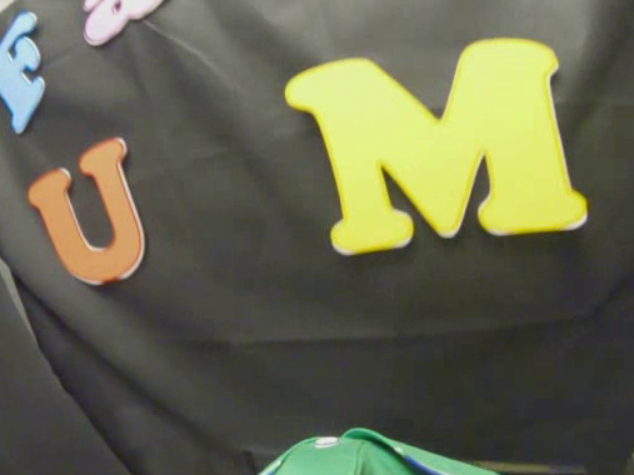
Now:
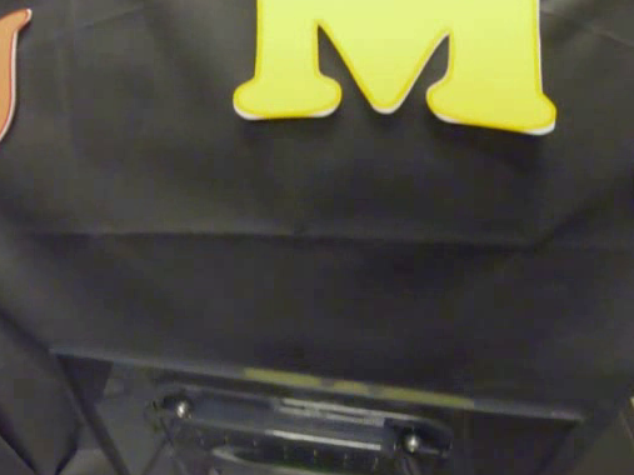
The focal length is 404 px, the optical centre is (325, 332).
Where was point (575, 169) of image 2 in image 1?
[615, 240]
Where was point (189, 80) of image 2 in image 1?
[290, 216]
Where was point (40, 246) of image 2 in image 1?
[188, 349]
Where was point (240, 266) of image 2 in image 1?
[361, 359]
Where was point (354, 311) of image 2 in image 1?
[453, 383]
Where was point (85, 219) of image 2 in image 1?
[227, 330]
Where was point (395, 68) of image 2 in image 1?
[449, 194]
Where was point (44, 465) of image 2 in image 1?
out of view
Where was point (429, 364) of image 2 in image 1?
[518, 415]
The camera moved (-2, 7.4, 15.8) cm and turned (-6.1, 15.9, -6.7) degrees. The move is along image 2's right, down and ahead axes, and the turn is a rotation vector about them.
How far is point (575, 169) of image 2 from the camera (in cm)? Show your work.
Same point in image 1: (615, 240)
Lens distortion: too large to triangulate
Estimated depth ~ 37.9 cm
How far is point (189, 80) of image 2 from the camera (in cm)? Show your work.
Same point in image 1: (290, 216)
Lens distortion: too large to triangulate
Estimated depth ~ 35.1 cm
